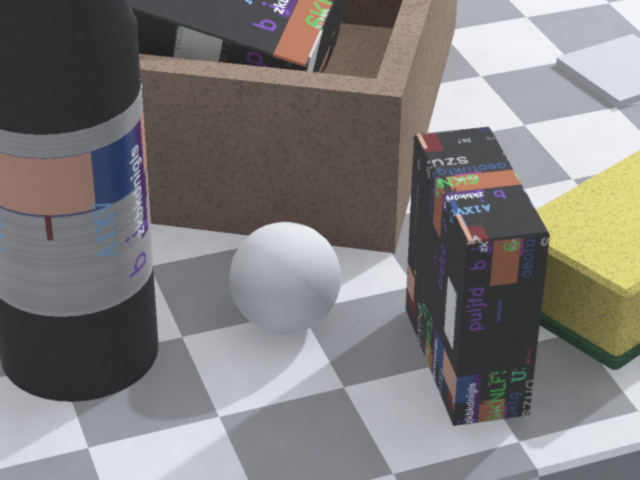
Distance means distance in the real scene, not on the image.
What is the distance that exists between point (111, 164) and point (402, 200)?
167 millimetres

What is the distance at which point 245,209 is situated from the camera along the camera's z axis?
25.87 inches

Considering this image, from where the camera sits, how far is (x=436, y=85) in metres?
0.75

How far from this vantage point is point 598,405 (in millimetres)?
580

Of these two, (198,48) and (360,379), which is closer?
(360,379)

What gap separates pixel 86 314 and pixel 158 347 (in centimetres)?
5.3

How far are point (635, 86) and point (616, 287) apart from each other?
0.21 m

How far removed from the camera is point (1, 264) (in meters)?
0.55

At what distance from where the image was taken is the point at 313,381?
1.933ft

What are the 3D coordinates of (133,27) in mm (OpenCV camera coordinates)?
(-61, -70, 520)

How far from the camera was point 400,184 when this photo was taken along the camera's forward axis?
25.37 inches

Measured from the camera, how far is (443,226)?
0.55m

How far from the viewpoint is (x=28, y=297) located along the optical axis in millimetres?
553

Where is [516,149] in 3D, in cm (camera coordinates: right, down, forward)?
(9.0, -4.1, 72.1)

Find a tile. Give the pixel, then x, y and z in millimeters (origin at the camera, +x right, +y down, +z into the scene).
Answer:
(608,69), at (141, -83, 773)

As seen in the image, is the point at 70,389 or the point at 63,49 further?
the point at 70,389

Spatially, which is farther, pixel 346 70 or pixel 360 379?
pixel 346 70

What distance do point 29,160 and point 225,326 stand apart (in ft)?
0.42
